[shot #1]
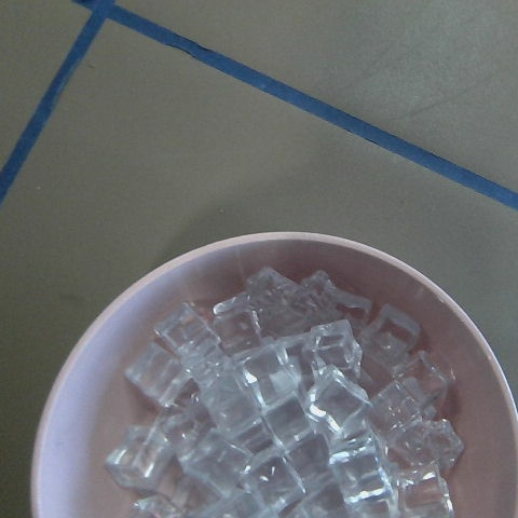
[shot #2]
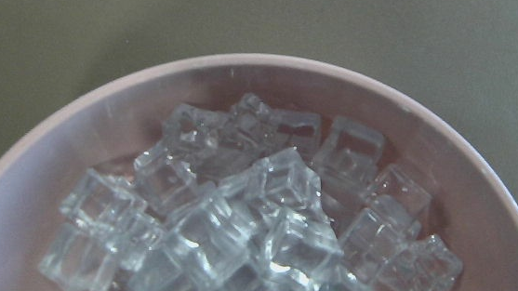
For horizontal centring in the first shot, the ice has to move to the right.
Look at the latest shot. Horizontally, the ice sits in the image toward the left.
